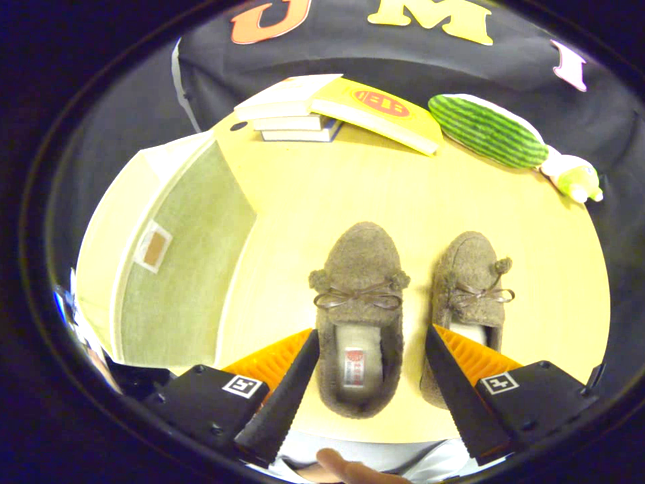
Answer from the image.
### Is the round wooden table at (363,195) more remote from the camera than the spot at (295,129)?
No.

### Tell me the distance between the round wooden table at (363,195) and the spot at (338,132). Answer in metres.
0.237 meters.

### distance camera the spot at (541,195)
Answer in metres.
0.314 meters.

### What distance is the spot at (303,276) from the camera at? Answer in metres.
0.288 meters.

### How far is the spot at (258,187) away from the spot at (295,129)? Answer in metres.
0.170 meters.

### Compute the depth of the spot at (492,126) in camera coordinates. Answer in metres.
0.293 meters.

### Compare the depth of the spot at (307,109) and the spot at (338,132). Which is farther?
The spot at (338,132).

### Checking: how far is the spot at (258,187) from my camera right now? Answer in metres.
0.389 meters.

